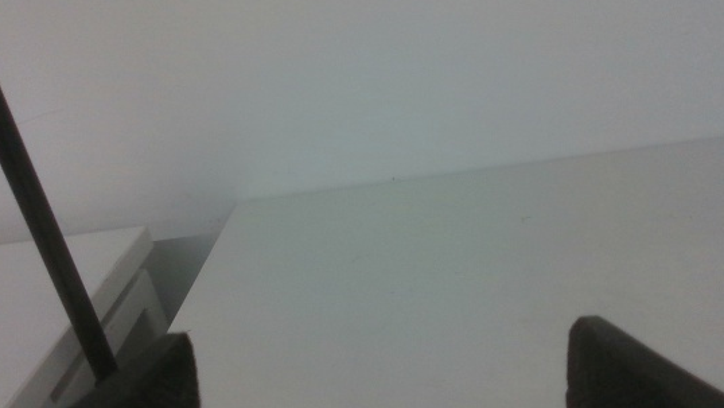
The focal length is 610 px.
larger camera distance the surface at (654,283) or the surface at (447,93): surface at (447,93)
the surface at (684,96) range from camera (cm): 58.5
depth diff the surface at (677,66) - the surface at (650,313) (cm): 19.5
the surface at (49,302) vs the surface at (269,139) nearer: surface at (49,302)
d(the surface at (654,283), the surface at (447,93)) (cm): 27.4
